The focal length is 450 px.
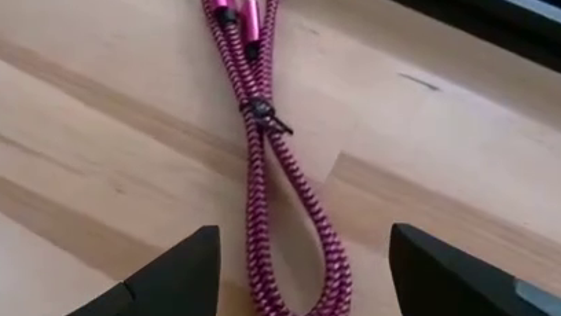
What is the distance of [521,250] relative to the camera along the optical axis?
0.456 ft

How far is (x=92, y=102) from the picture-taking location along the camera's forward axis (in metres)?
0.14

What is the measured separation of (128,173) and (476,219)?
0.11m

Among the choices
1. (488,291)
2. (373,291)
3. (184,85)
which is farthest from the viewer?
(184,85)

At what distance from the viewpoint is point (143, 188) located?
0.444 ft

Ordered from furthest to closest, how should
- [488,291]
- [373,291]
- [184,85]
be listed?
1. [184,85]
2. [373,291]
3. [488,291]

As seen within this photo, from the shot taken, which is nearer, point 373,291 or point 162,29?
point 373,291

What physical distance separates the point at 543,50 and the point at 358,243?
0.11m

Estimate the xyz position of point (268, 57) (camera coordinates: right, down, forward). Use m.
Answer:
(-0.004, -0.034, 0.150)

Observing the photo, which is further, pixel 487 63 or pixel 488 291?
pixel 487 63

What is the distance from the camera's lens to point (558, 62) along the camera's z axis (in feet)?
0.55

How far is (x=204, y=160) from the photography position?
0.14 m

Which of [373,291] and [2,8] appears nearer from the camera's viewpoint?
[373,291]

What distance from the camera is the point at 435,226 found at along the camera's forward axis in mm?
140

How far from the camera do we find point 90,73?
0.15m

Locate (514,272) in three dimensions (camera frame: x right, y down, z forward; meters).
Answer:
(0.071, 0.035, 0.136)

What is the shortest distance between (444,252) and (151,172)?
8.8cm

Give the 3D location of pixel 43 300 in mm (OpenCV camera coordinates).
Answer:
(-65, 39, 120)

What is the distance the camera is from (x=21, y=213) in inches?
5.07

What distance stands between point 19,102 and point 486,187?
6.02 inches

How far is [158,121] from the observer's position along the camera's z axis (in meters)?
0.14

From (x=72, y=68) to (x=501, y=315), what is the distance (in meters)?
0.14

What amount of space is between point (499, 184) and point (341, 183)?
52 mm
